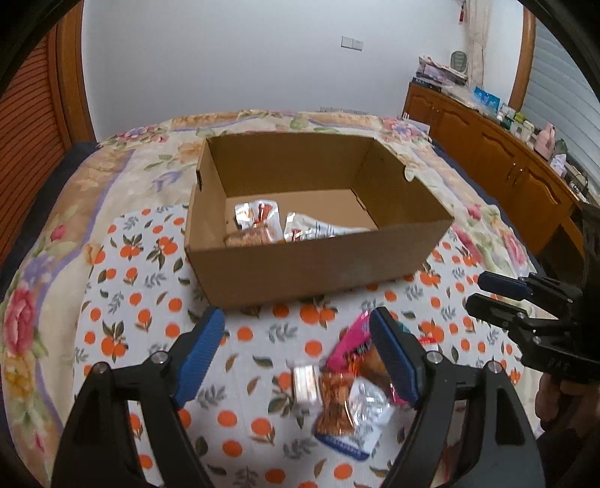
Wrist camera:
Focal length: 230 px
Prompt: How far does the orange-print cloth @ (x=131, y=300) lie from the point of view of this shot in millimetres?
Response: 252

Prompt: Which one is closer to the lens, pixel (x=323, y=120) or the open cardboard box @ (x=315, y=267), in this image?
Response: open cardboard box @ (x=315, y=267)

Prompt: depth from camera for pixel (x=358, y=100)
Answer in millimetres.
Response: 1519

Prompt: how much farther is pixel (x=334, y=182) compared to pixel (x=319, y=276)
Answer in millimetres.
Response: 193

